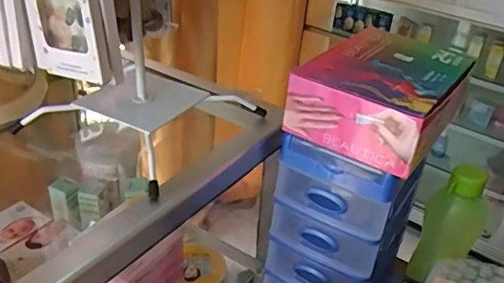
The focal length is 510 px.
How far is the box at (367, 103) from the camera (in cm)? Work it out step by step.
Edge pixels: (294, 68), (444, 128)
Actual span ≈ 17.8 cm
Span in pixels = √((444 - 294)² + (128 - 68)²) = 162 px
Distance from the camera = focal length × actual span / span in pixels = 510 × 17.8 / 162 = 56.0 cm
